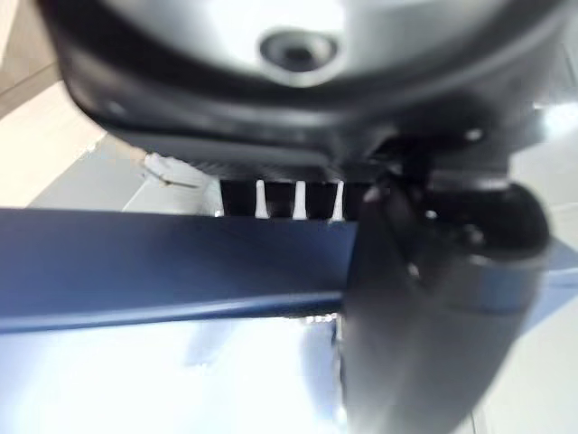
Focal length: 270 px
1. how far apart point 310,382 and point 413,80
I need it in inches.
about 2.6 inches
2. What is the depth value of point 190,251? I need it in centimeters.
about 6.2 centimeters
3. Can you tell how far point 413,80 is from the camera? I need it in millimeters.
about 37 millimeters
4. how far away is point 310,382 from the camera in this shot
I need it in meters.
about 0.066 meters
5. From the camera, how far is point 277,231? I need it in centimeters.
about 7.4 centimeters
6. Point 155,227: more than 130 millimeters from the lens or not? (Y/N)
N
